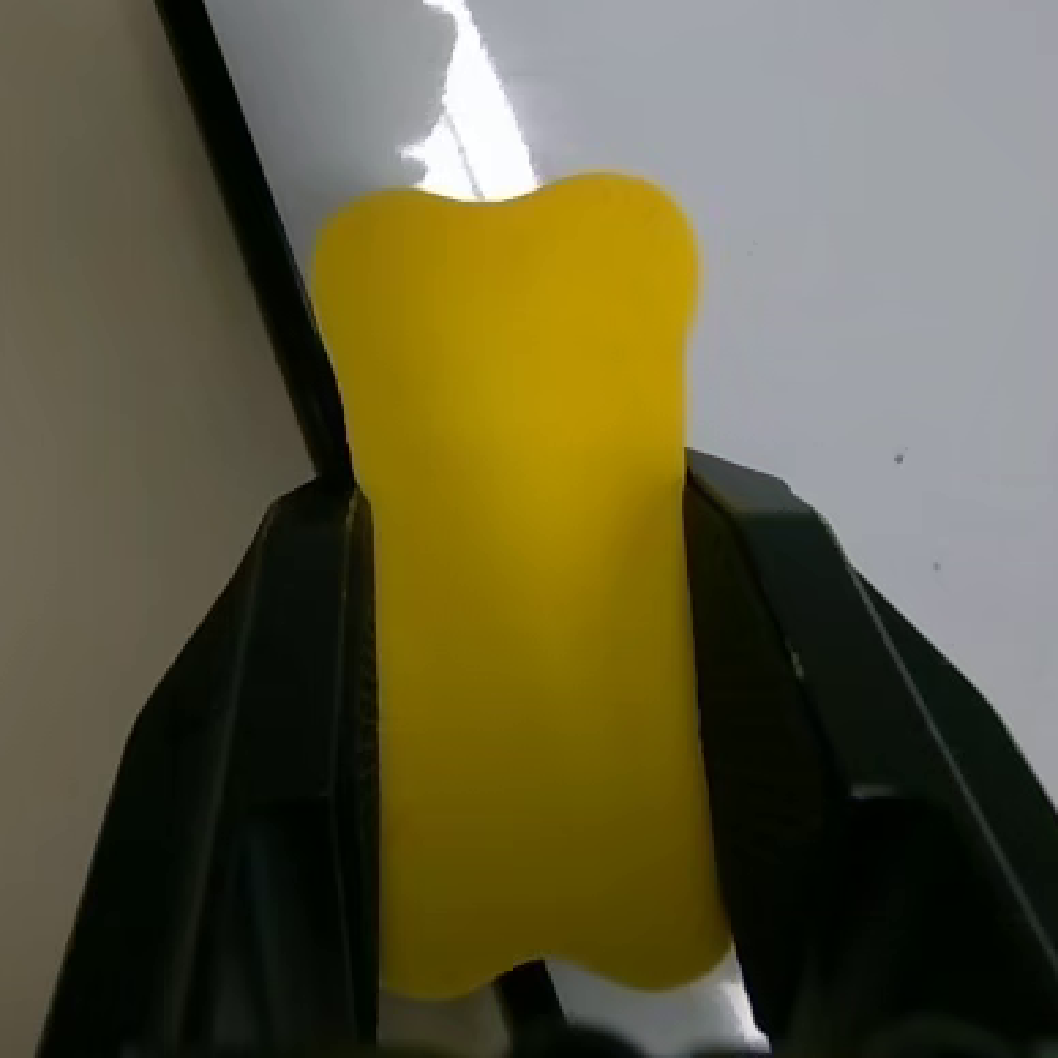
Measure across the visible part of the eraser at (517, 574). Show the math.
Actual size ≈ 6.0 cm
Edge pixels: (501, 201), (535, 958)
Apparent size = √((535 - 501)² + (958 - 201)²) = 758 px
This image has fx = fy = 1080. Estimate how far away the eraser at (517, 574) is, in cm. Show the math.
Distance from the camera = focal length × actual size / apparent size = 1080 × 6.0 / 758 = 8.5 cm
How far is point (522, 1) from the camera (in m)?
0.12
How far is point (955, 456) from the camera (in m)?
0.11
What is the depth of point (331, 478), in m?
0.09
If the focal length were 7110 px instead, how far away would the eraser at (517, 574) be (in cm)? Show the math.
Distance from the camera = focal length × actual size / apparent size = 7110 × 6.0 / 758 = 56.3 cm
